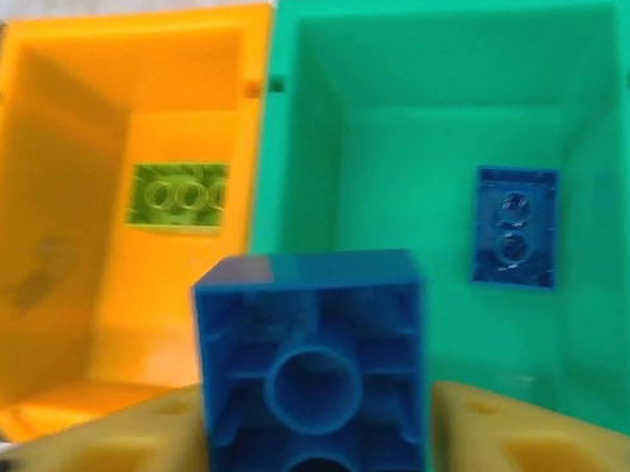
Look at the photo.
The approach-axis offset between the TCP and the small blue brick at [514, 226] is 110 mm.
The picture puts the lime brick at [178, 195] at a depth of 237 mm.
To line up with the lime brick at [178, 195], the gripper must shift left.
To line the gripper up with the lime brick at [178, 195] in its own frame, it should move 68 mm left and 22 mm down.
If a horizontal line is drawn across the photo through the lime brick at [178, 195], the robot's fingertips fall below it.
